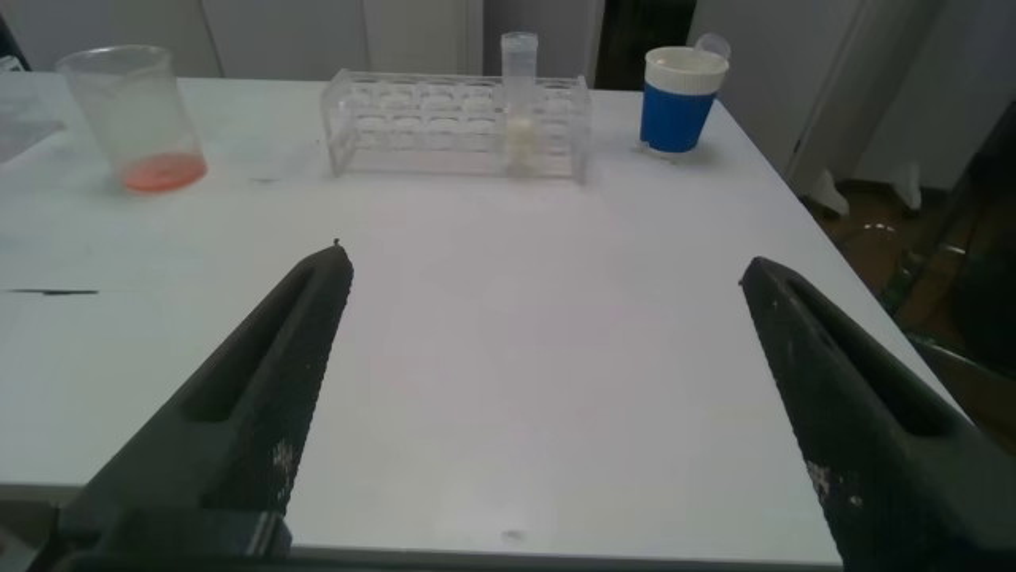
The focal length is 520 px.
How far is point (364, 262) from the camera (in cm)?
38.7
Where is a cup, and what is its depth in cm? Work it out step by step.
Pixel: (121, 80)
Edge pixels: (110, 49), (156, 191)
Size in the image = sqrt((156 - 110)**2 + (191 - 49)**2) = 149 px
Physical size ~ 12.0 cm
Distance = focal length * physical size / size in the image = 520 * 12.0 / 149 = 41.9 cm
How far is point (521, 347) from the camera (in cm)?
32.7
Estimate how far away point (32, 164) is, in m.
0.489
